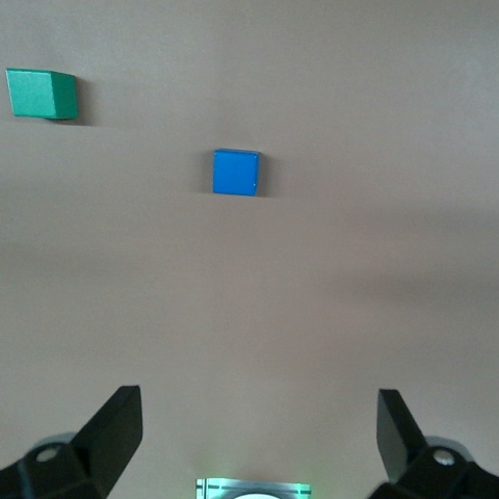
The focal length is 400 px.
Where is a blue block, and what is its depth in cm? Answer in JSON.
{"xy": [236, 166], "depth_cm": 47.1}
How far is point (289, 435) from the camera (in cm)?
65.0
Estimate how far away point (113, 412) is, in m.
0.13
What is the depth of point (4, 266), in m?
0.56
